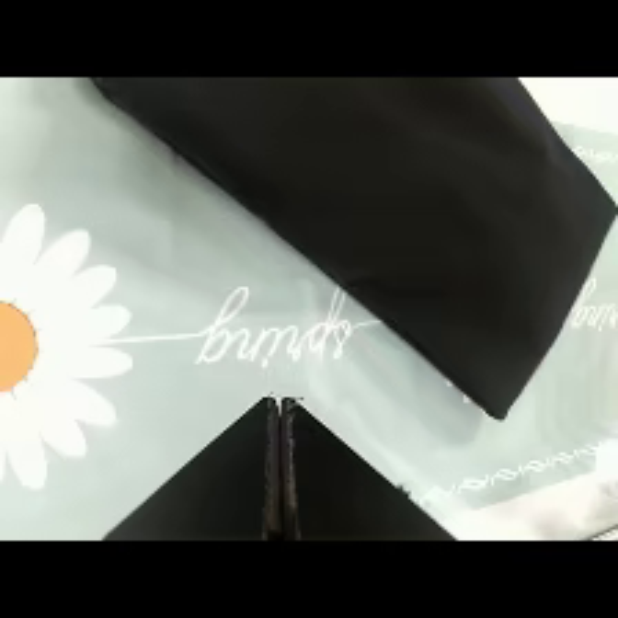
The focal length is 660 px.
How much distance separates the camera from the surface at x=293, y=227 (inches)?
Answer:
13.8
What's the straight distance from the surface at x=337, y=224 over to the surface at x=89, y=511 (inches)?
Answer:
7.6
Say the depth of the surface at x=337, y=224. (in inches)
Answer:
14.4
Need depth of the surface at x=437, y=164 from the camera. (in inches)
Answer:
16.1
